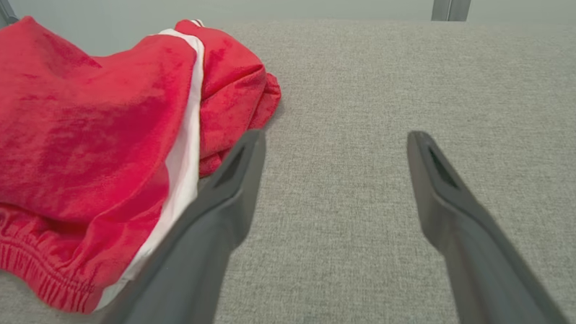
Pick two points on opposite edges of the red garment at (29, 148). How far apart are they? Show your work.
Real size ≈ 13.1 cm
Edge pixels: (29, 18), (29, 286)
Size in the image = 286 - 18 = 268 px
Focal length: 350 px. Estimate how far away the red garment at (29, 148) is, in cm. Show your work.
Depth = focal length * real size / size in the image = 350 * 13.1 / 268 = 17.1 cm
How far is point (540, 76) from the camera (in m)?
0.30
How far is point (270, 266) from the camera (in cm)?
18.2
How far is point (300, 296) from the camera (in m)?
0.17
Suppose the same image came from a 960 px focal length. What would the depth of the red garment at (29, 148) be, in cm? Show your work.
Depth = focal length * real size / size in the image = 960 * 13.1 / 268 = 46.9 cm
